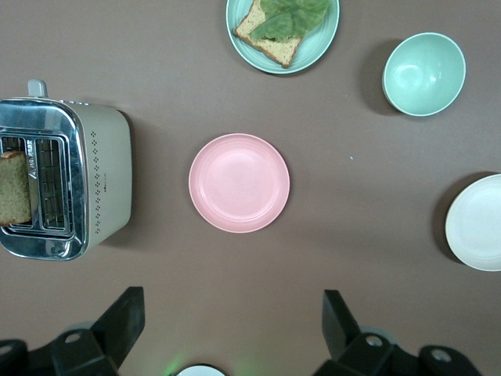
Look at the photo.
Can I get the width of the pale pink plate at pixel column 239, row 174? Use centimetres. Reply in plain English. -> The real-world width of the pale pink plate at pixel column 239, row 174 is close to 19.9 cm.
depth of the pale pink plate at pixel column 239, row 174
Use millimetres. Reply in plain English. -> Measured from the camera, the pale pink plate at pixel column 239, row 174 is 613 mm away.
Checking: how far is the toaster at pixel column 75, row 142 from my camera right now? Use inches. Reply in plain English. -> Looking through the camera, the toaster at pixel column 75, row 142 is about 17.3 in away.
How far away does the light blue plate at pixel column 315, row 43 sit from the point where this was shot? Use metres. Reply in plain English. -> The z-distance from the camera to the light blue plate at pixel column 315, row 43 is 0.547 m.
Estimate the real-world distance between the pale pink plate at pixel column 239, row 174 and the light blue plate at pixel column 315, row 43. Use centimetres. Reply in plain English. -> The segment joining the pale pink plate at pixel column 239, row 174 and the light blue plate at pixel column 315, row 43 has a length of 28.1 cm.
